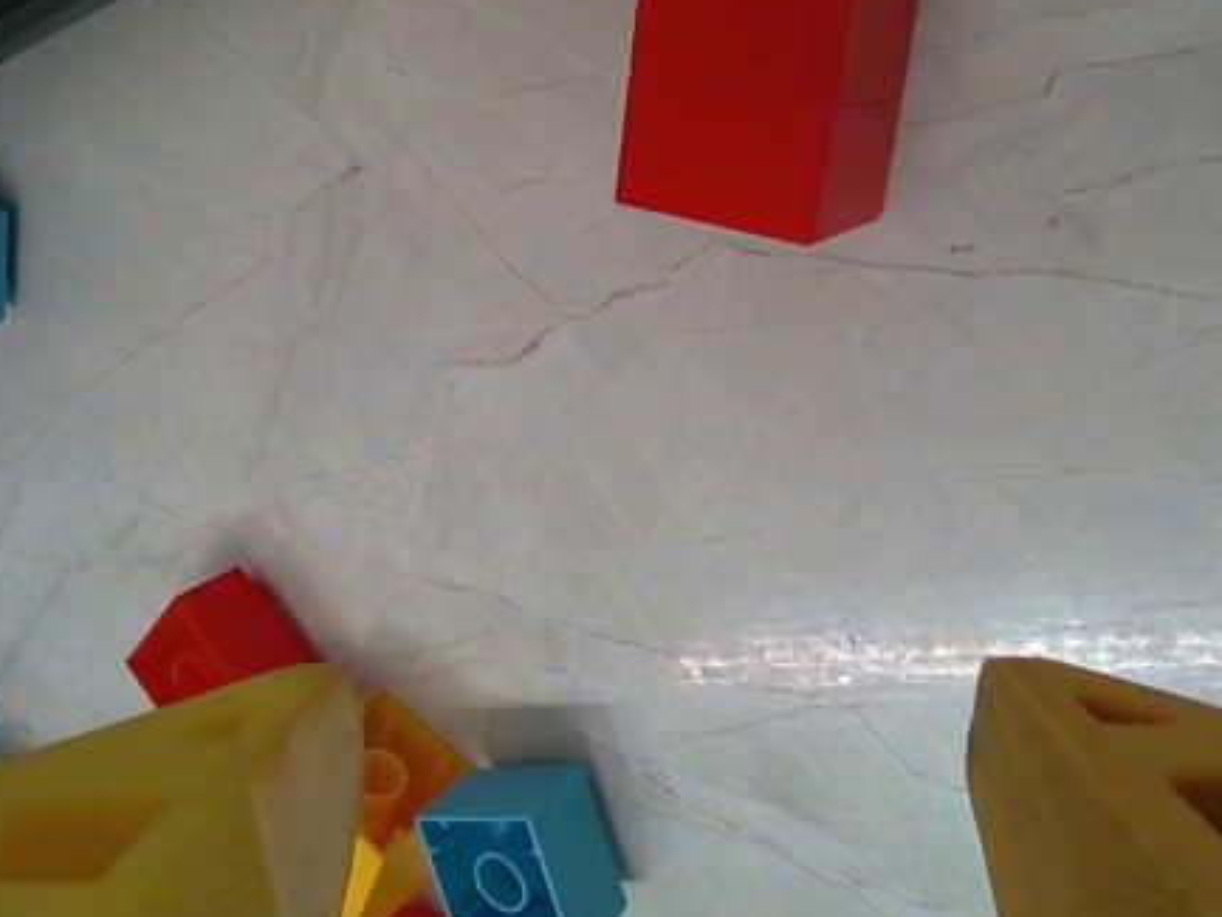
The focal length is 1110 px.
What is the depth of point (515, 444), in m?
0.224
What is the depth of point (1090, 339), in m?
0.165
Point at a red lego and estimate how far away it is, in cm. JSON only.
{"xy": [774, 35], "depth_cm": 14.7}
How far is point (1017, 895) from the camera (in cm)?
8.3
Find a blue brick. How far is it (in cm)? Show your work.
Position in the image: (517, 839)
Edges: (441, 896), (607, 840)
Size in the image = sqrt((607 - 441)**2 + (896 - 840)**2) = 175 px
Physical size ~ 3.7 cm
Distance = focal length * physical size / size in the image = 1110 * 3.7 / 175 = 23.5 cm
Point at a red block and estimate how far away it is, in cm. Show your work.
Position in the image: (227, 633)
Edges: (129, 657), (286, 612)
Size in the image = sqrt((286 - 129)**2 + (657 - 612)**2) = 163 px
Physical size ~ 3.9 cm
Distance = focal length * physical size / size in the image = 1110 * 3.9 / 163 = 26.6 cm
